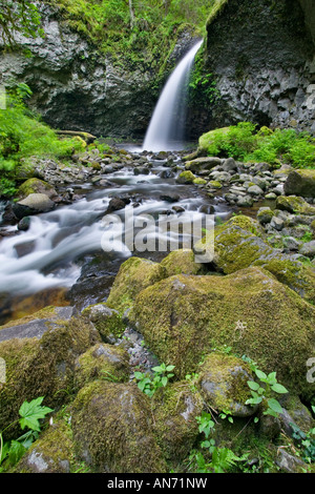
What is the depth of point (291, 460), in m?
1.074
